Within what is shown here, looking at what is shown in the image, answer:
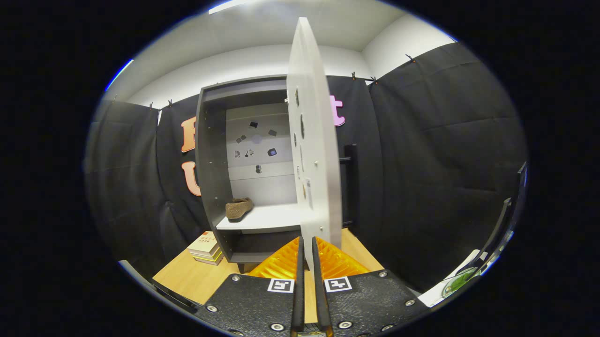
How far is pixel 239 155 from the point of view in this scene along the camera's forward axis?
2.388 feet

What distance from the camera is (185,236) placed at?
0.857 metres

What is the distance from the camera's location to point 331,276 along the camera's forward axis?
74mm

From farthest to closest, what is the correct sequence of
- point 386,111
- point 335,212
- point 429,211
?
point 386,111 > point 429,211 > point 335,212

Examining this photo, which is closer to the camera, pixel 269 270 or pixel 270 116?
pixel 269 270

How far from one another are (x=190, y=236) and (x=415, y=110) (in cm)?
196.2

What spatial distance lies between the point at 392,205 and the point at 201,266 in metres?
1.296

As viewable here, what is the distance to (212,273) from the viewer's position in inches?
17.94

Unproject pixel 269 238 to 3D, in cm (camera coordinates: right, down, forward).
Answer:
(-16.3, 35.1, 65.9)

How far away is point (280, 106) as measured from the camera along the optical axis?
2.433ft

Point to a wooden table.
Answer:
[187,278]

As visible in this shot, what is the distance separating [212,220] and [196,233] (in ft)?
2.457

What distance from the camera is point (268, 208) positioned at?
0.704 m

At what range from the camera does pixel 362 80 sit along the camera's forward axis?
95.9 centimetres

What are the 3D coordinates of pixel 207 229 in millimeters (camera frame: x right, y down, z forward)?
(-716, 469, 911)

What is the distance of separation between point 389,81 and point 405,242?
1414 millimetres

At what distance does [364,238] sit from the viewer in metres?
1.015

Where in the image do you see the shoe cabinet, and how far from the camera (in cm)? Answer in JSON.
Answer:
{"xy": [213, 159], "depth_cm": 55.4}

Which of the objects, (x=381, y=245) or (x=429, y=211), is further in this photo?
(x=381, y=245)

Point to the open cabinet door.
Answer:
(313, 140)
